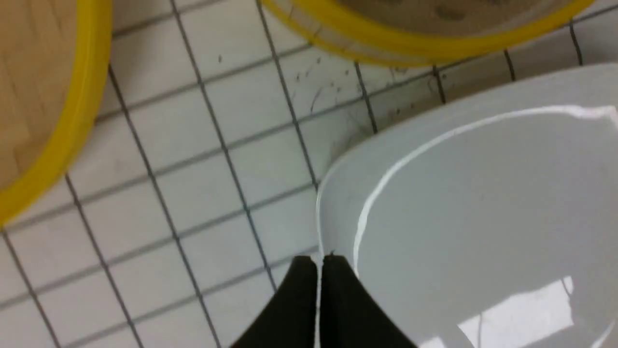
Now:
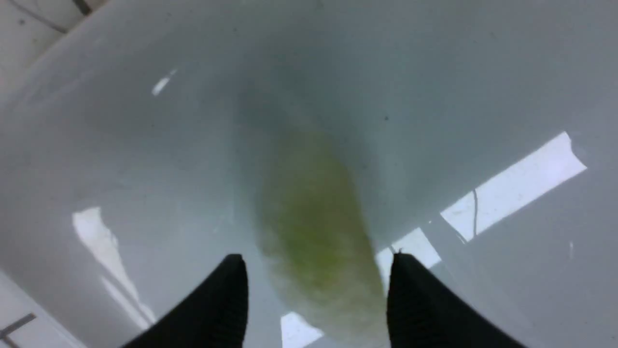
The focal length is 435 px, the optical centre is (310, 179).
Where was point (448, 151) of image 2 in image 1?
[507, 222]
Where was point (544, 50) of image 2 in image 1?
[557, 184]
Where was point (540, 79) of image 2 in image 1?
[554, 197]
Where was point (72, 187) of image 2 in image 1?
[347, 196]
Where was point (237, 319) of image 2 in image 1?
on the gripper
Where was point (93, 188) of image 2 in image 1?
[353, 199]
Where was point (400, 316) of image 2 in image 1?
on the gripper
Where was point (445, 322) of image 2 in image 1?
on the gripper
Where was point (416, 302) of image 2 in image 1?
on the gripper
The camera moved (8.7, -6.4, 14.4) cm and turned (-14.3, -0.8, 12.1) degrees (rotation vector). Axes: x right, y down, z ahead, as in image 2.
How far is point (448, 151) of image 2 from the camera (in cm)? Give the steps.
Same point in image 1: (507, 222)
Lens distortion: small
Without the rotation = (507, 222) rotated by (14.3, 0.8, -12.1) degrees = (511, 69)
Shift in y = 69 − 151 = -82 px
Pixels from centre = 69 − 179 = -110 px
Depth = (focal length × move down − pixels from centre × move ahead) ÷ shift = (435 × (-6.4) − (-110) × 14.4) ÷ (-82) = (-2784 − (-1584)) ÷ (-82) = -1200 ÷ (-82) = 14.6 cm
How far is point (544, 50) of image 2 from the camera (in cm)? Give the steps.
Same point in image 1: (557, 184)
Lens distortion: small
Without the rotation = (557, 184) rotated by (14.3, 0.8, -12.1) degrees = (560, 17)
Shift in y = 17 − 50 = -33 px
Pixels from centre = 17 − 179 = -162 px
Depth = (focal length × move down − pixels from centre × move ahead) ÷ shift = (435 × (-6.4) − (-162) × 14.4) ÷ (-33) = (-2784 − (-2332.8)) ÷ (-33) = -451.2 ÷ (-33) = 13.7 cm
